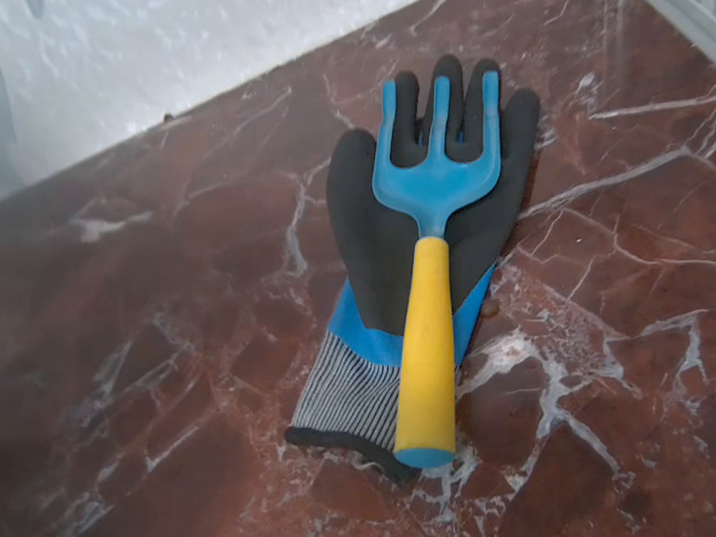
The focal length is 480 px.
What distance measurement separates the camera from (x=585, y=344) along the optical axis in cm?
20.6

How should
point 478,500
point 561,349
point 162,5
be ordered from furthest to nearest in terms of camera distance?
point 162,5 → point 561,349 → point 478,500

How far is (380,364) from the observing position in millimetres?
239

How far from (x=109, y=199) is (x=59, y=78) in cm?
12.6

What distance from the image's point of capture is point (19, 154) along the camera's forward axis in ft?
1.757

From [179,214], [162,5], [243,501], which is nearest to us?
[243,501]

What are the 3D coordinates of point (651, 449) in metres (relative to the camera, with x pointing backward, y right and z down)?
(-0.170, 0.118, 0.067)

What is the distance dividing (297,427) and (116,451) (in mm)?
119

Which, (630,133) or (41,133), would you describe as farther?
(41,133)

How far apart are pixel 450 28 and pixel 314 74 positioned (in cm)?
11.6

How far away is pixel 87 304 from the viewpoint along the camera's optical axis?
373 millimetres

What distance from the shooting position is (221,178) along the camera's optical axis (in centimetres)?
40.0

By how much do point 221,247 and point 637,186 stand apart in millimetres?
264

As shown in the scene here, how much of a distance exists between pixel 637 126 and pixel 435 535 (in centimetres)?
23.6

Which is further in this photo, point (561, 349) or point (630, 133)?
point (630, 133)

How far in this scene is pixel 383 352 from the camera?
23.9cm

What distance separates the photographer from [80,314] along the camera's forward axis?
0.370m

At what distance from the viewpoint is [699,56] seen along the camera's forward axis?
0.913 feet

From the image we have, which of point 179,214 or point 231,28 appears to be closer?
point 179,214

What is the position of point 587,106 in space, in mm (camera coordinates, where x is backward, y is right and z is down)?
(-291, 142, -92)

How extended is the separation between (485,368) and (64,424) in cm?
25.4

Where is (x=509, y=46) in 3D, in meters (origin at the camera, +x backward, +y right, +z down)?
(-0.355, 0.111, -0.147)

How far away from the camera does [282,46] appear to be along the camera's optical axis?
49.6 centimetres
